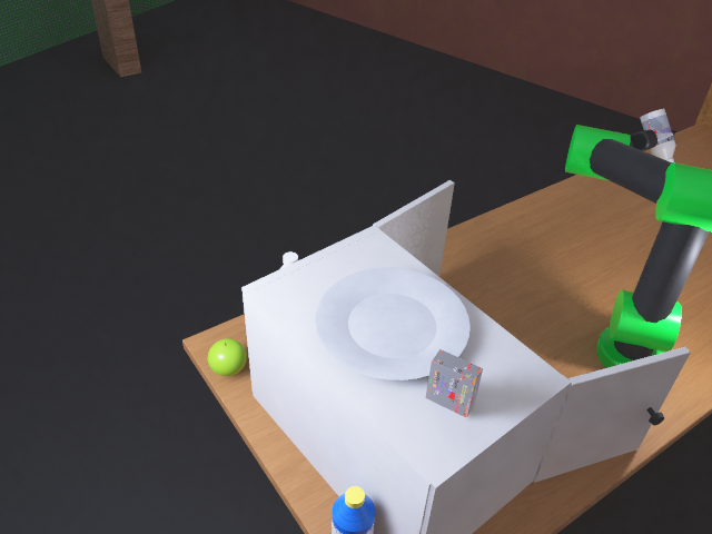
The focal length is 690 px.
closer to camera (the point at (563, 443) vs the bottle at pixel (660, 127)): the point at (563, 443)
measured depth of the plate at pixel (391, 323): 45.1 inches
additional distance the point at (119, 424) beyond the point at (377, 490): 45.3 inches
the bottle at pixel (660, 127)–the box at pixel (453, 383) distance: 40.7 inches
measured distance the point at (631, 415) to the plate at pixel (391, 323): 18.5 inches
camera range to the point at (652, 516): 80.1 inches
